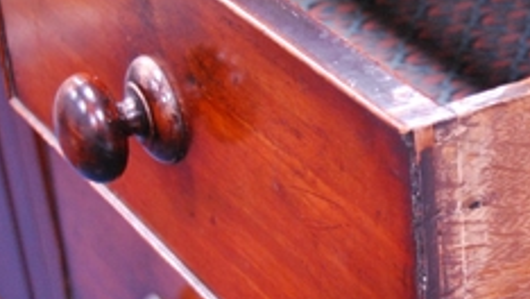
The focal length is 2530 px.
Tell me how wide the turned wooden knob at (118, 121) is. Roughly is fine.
2 inches
